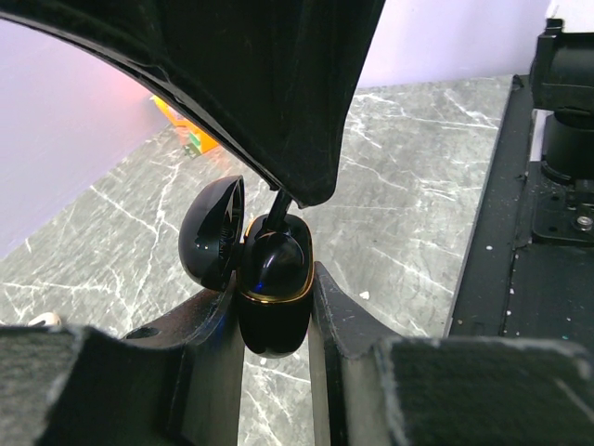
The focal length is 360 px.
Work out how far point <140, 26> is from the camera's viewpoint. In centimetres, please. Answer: 6.3 centimetres.
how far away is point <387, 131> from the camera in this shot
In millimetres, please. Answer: 524 millimetres.
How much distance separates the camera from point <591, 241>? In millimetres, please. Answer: 289 millimetres.
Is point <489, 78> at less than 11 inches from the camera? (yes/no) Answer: No.
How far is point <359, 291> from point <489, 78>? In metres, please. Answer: 0.422 metres.
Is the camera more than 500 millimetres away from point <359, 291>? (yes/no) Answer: No.
